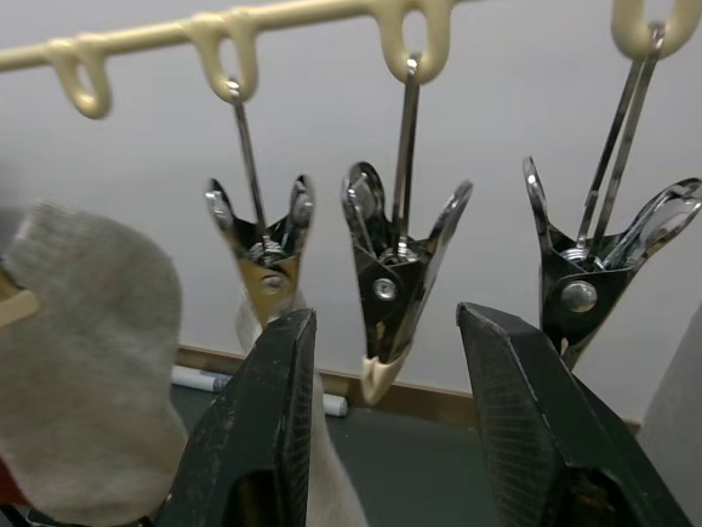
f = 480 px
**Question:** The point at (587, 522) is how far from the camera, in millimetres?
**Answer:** 62

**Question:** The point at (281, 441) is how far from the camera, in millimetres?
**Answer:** 64

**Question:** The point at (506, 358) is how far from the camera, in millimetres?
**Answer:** 80

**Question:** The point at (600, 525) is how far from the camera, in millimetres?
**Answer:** 61

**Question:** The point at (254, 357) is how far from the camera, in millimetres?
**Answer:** 80

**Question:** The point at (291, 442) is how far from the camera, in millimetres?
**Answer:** 68

